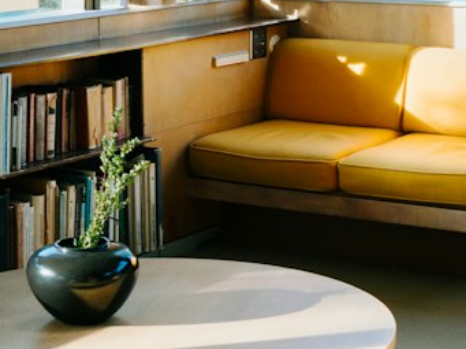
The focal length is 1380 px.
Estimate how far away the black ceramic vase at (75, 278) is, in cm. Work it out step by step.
Endpoints: (25, 274), (137, 274)
Physical span ≈ 27.5 cm
Apparent span = 137 - 25 = 112 px
Depth = focal length · physical span / apparent span = 1380 · 27.5 / 112 = 338.8 cm
